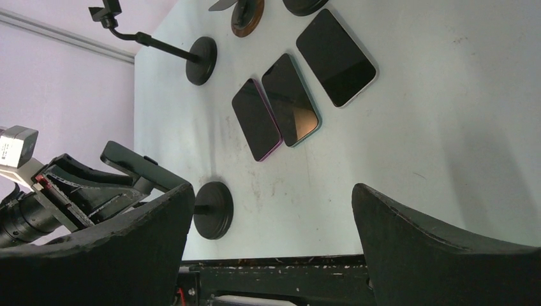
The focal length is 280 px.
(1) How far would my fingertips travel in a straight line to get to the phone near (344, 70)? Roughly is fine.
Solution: 273 mm.
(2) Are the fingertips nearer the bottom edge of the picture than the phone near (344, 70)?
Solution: Yes.
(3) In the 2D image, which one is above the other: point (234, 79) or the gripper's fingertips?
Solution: Point (234, 79).
